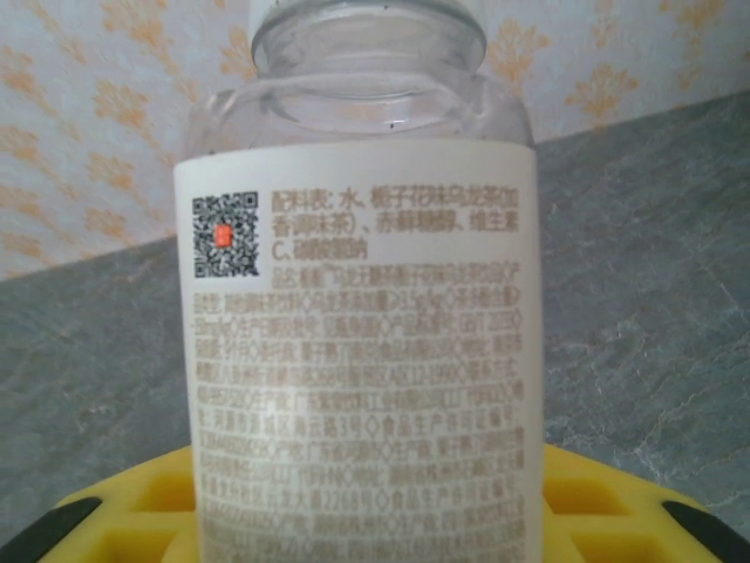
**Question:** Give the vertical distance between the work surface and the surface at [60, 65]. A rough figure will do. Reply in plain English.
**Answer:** Its height is 8 inches.

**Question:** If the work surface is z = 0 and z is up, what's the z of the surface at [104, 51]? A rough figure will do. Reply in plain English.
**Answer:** Its height is 8 inches.

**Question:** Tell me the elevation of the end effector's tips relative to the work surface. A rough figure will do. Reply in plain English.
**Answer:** I'd estimate 9 inches.

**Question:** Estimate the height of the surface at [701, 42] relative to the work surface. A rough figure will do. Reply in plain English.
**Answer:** It's 2 inches up.

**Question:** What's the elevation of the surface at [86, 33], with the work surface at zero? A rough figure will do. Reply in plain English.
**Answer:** It's 9 inches up.

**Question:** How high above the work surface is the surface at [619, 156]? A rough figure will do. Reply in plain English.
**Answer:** Its height is 0 inches.

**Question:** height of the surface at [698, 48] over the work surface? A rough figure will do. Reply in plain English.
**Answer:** Its height is 2 inches.

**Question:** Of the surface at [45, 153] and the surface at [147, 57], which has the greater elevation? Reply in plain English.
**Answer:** The surface at [147, 57] is higher.

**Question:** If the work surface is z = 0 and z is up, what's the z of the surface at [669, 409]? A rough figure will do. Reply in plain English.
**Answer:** It's 0 inches up.

